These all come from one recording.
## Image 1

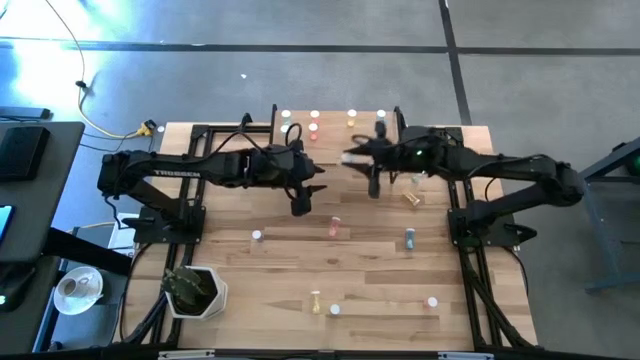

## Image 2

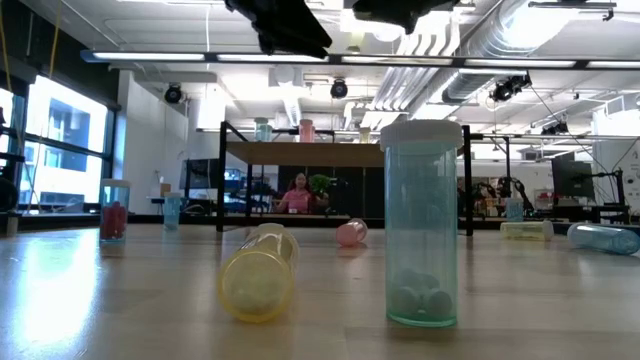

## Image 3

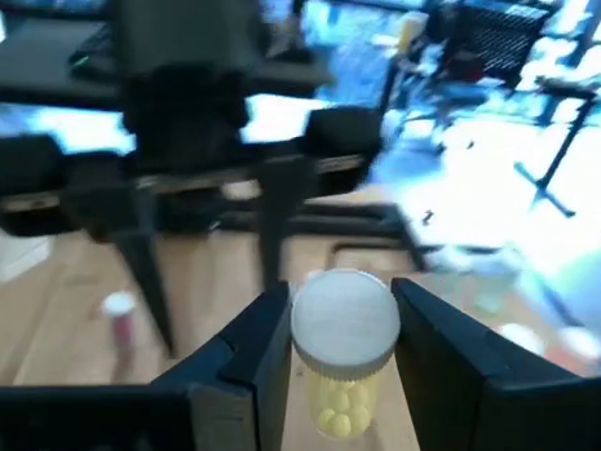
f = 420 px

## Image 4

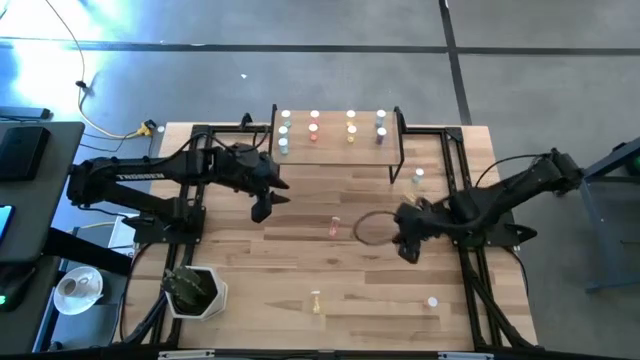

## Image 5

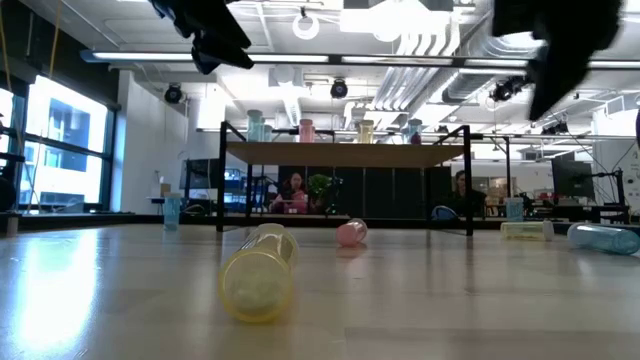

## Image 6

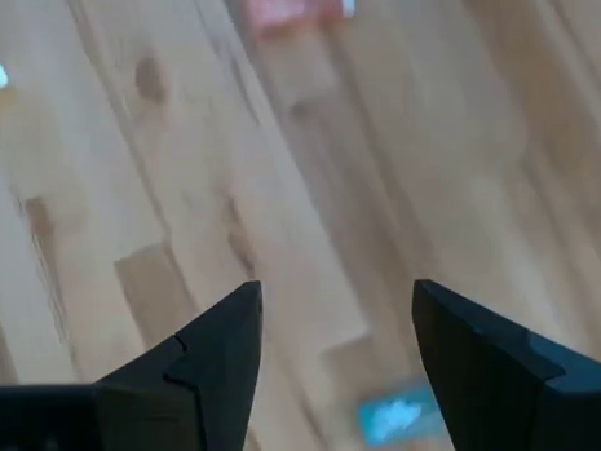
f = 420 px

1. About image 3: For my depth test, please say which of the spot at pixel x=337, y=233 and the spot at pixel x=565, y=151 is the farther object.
The spot at pixel x=565, y=151
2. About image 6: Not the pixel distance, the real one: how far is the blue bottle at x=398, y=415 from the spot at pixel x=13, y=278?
About 25.8 centimeters
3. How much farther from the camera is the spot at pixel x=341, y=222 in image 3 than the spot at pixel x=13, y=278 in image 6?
43.5 centimeters
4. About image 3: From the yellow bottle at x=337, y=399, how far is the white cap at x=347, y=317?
About 3.7 centimeters
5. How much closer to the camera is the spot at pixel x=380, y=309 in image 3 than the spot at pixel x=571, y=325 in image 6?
13.8 centimeters
